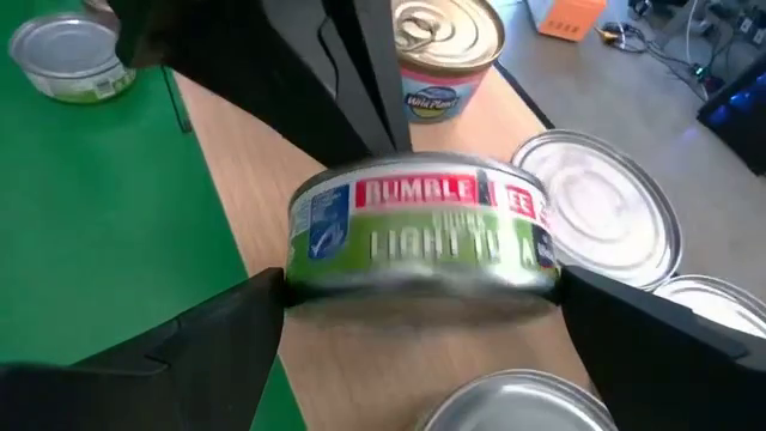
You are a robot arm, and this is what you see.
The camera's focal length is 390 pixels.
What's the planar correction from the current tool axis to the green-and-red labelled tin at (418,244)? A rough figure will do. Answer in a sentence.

0 centimeters left and 2 centimeters up should do it.

